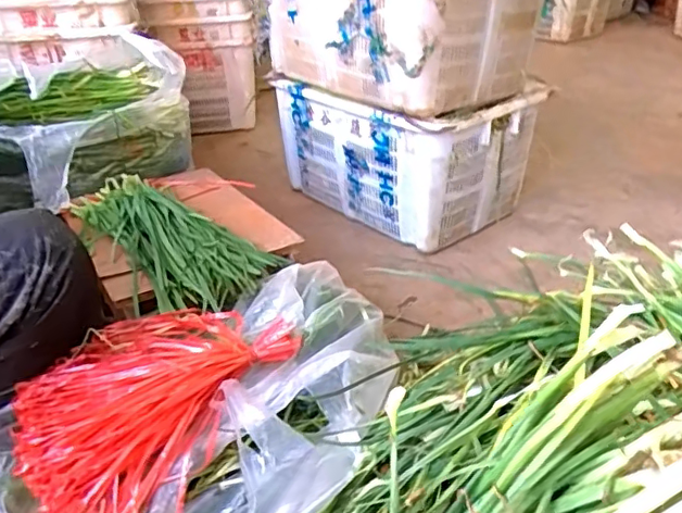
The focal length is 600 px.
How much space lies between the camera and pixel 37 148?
109.5 cm

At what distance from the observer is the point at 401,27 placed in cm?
126.9

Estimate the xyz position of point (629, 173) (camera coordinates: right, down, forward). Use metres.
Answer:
(0.962, -0.277, 2.011)

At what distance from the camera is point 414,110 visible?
4.430 ft

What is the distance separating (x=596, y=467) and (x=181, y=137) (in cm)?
118.2

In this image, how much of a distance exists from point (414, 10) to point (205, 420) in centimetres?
90.5

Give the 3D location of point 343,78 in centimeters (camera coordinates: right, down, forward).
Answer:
(0.6, -42.3, 143.5)

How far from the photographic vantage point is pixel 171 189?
4.137 ft

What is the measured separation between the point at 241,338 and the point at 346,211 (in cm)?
93.4

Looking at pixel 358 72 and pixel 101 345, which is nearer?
pixel 101 345

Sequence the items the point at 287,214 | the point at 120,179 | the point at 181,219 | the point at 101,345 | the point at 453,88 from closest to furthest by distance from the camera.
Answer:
the point at 101,345
the point at 181,219
the point at 120,179
the point at 453,88
the point at 287,214

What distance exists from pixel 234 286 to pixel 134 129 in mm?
470

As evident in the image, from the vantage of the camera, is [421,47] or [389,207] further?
[389,207]

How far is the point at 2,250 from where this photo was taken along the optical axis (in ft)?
2.26

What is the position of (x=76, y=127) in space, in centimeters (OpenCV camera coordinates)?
(-49.8, -24.2, 113.4)

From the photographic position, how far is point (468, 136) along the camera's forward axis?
1399mm

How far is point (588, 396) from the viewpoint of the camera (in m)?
0.29

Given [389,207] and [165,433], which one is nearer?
[165,433]

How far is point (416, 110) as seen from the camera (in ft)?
4.44

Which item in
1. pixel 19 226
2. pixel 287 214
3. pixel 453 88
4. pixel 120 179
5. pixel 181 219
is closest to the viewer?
pixel 19 226

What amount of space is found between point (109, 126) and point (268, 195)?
73.9 centimetres

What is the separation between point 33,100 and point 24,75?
0.154 feet

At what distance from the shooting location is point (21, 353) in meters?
0.78
